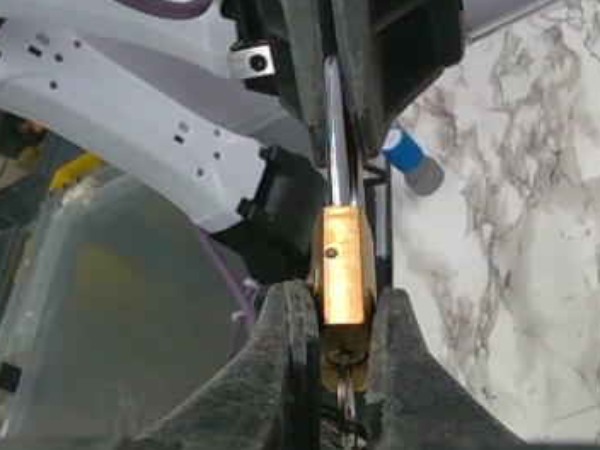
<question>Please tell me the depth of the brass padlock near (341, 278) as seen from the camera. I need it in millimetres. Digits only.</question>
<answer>136</answer>
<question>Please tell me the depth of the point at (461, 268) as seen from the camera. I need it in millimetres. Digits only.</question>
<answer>582</answer>
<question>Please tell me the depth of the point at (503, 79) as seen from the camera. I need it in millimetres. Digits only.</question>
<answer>662</answer>
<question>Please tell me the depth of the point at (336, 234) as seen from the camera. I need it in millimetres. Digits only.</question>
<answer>144</answer>
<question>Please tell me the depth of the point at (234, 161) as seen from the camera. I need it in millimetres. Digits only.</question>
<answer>539</answer>
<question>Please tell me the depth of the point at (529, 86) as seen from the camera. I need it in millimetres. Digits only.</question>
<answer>637</answer>
